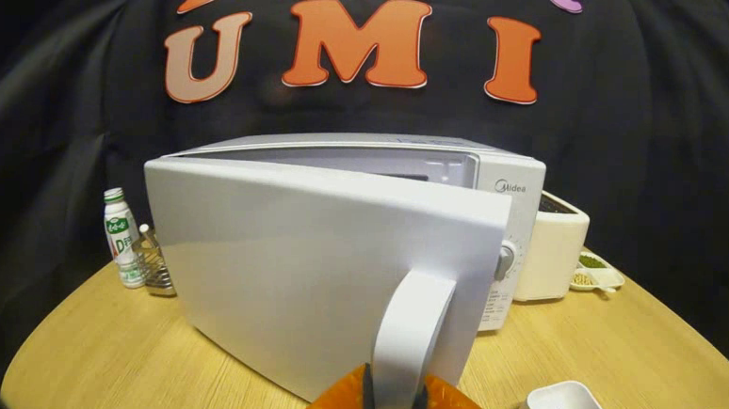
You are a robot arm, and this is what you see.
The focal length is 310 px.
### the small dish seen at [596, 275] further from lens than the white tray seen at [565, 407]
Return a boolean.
True

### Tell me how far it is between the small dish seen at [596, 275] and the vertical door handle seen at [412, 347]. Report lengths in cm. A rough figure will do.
54 centimetres

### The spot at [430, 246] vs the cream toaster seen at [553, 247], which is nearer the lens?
The spot at [430, 246]

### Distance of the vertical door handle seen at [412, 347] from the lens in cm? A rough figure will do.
10 centimetres

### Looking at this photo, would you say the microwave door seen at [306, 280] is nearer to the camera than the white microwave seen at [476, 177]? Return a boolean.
True

